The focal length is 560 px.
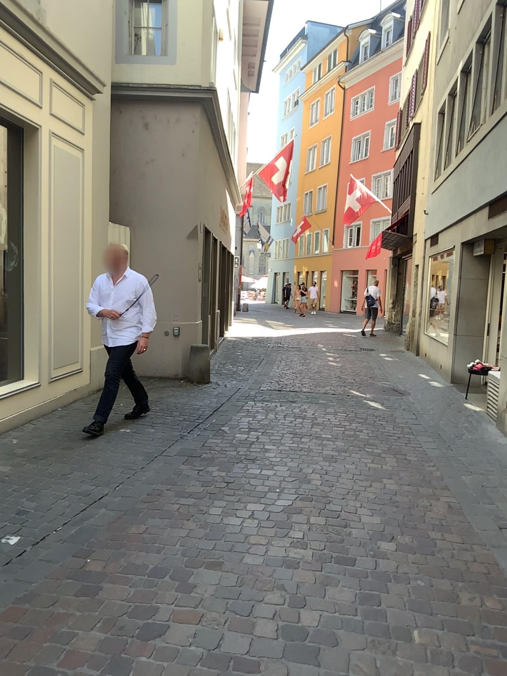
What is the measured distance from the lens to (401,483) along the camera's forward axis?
4.15 m

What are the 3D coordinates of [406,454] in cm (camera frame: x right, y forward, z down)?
(132, 490, 103)

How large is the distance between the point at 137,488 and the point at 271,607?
5.44 ft

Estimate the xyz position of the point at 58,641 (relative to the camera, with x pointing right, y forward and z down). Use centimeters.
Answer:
(-76, 218, 118)

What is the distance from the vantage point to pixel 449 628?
7.77ft

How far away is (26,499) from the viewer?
358 cm

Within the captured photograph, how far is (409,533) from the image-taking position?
10.8ft

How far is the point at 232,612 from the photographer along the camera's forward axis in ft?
7.87

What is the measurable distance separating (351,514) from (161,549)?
3.99ft

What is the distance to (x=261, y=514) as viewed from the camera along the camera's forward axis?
3441 mm

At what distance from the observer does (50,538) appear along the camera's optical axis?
307 centimetres

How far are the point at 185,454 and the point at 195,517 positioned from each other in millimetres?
1284

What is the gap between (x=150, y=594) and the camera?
8.27ft

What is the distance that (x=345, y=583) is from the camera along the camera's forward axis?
8.78 ft

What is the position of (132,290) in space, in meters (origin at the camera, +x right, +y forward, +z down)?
(-1.07, 4.91, -0.40)
